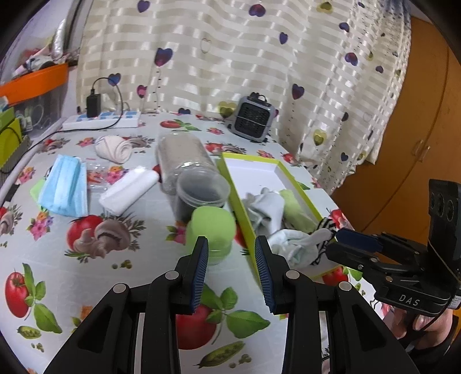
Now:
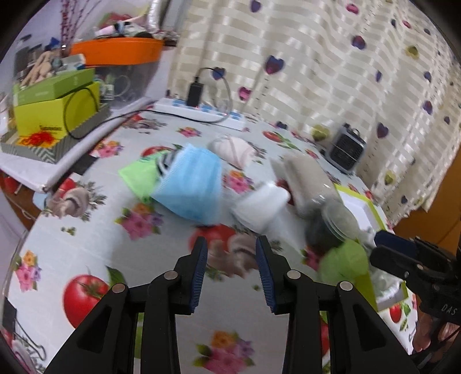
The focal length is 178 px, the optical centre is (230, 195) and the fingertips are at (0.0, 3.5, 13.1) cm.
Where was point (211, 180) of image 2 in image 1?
[74, 180]
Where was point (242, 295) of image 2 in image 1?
[104, 274]
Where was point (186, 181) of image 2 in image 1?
[56, 185]
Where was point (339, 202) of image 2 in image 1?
[201, 169]
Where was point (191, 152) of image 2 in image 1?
[60, 161]
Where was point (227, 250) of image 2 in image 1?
[93, 236]
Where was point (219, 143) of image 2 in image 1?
[98, 146]
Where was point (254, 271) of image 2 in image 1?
[114, 251]
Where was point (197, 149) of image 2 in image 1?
[63, 157]
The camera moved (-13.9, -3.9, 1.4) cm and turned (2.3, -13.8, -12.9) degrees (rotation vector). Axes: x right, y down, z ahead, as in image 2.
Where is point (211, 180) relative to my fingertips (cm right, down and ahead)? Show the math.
In image 1: (74, 180)
Lens distortion: too large to triangulate
Estimated depth ≈ 20.6 cm
Right of the camera = (x − centre x) × depth / focal length = (211 − 230) × 20.6 / 178 = -2.2 cm
Down from the camera = (y − centre y) × depth / focal length = (180 − 195) × 20.6 / 178 = -1.7 cm
Offset = (right, down, depth) − fingertips = (-2.2, -1.7, 20.6) − (0.0, 3.5, 13.1) = (-2.2, -5.2, 7.5) cm
Would the fingertips close on that exact spot? no
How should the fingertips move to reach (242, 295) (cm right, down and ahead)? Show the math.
In image 1: (104, 274)
Lens distortion: too large to triangulate
Estimated depth ≈ 16.7 cm
Right of the camera ≈ 1.4 cm
Down from the camera ≈ 10.7 cm
Offset = (right, down, depth) − fingertips = (1.4, 10.7, 16.7) − (0.0, 3.5, 13.1) = (1.4, 7.2, 3.6) cm
Would the fingertips close on that exact spot? no
